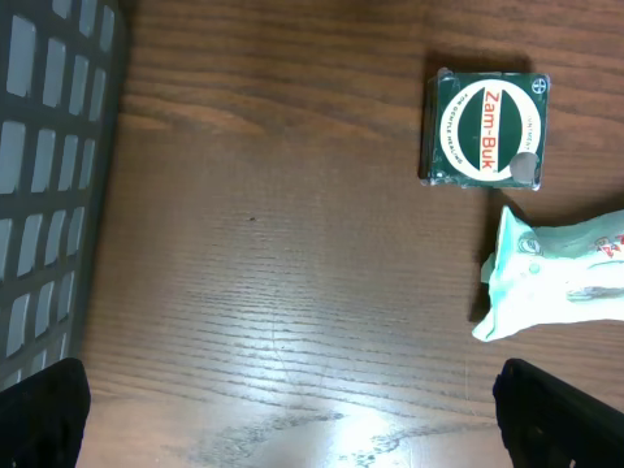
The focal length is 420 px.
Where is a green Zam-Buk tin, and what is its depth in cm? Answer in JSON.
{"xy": [485, 112], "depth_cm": 23.3}
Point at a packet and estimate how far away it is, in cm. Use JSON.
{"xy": [606, 267], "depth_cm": 22.5}
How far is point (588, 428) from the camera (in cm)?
6.4
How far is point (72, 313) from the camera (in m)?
0.260
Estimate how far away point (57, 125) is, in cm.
19.9
